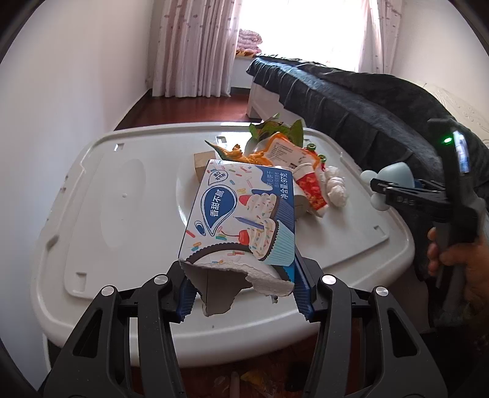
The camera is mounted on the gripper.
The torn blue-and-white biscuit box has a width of 53 mm.
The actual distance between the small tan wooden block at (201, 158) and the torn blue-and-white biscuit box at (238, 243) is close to 224 mm.
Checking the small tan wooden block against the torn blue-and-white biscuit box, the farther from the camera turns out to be the small tan wooden block.
